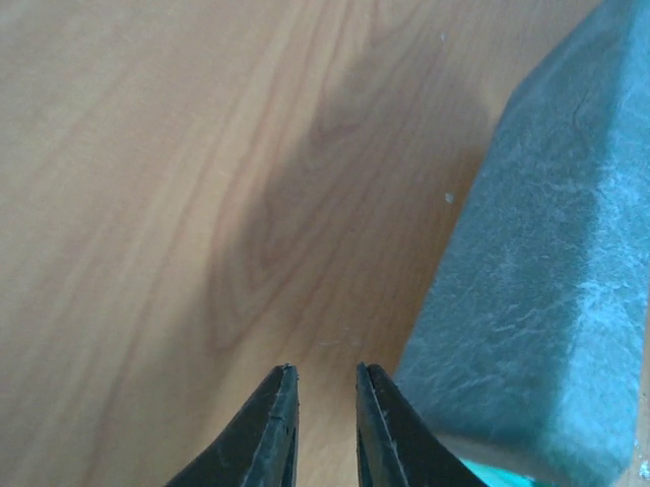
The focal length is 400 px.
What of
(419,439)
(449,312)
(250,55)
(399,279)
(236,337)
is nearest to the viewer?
(419,439)

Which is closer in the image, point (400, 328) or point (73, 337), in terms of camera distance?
point (73, 337)

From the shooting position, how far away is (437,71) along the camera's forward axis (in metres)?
0.208

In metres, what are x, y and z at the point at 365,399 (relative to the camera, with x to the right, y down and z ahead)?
(0.009, 0.031, 0.079)

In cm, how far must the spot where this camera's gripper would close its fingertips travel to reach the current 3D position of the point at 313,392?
4.6

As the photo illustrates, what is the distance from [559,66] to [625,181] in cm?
6.7

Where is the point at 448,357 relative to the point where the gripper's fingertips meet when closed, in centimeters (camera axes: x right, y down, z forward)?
(3.0, -0.7, 0.1)

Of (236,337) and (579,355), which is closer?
(579,355)

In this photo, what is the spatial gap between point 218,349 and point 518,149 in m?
0.119

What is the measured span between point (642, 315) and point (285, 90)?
0.156 metres

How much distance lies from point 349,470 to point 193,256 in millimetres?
91

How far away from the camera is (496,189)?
125 mm

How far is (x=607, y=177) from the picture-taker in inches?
3.37

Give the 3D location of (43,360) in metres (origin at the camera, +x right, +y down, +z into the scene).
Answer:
(-0.087, 0.036, 0.123)

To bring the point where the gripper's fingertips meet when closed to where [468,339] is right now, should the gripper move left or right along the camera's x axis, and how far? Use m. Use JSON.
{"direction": "right", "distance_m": 0.033}

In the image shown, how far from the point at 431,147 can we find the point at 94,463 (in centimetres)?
17.8

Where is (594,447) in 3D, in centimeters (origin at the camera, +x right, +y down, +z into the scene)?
(4.4, 3.3, 6.3)

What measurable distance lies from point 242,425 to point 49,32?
7.34 inches

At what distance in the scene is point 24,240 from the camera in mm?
135

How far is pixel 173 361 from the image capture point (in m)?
0.131

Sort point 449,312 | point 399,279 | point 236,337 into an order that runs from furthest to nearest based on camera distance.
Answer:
1. point 399,279
2. point 236,337
3. point 449,312

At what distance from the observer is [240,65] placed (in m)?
0.181

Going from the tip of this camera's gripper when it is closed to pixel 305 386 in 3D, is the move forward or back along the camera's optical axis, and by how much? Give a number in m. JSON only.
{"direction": "forward", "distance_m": 0.043}

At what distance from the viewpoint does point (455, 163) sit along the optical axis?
188mm

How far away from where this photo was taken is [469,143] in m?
0.194

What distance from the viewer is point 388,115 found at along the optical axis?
7.47 inches

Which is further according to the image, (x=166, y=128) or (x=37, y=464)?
(x=166, y=128)
